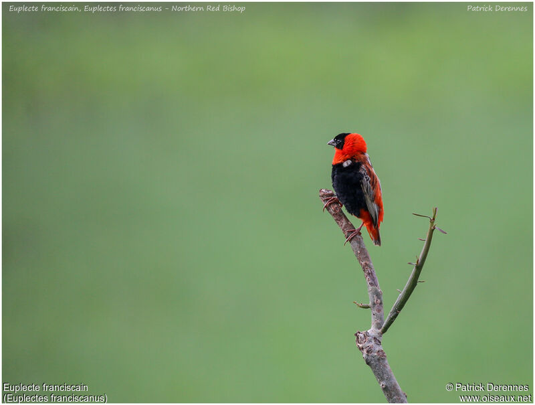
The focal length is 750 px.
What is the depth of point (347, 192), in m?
0.680
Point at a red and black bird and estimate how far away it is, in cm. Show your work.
Pixel: (357, 183)
Opposite edges: (342, 133), (374, 244)
Span in pixels = √((374 - 342)² + (244 - 133)²) = 116 px
Real span ≈ 10.5 cm
Distance from the camera = focal length × real span / span in pixels = 750 × 10.5 / 116 = 67.9 cm
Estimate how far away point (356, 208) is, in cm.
68.5
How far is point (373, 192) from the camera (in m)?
0.683
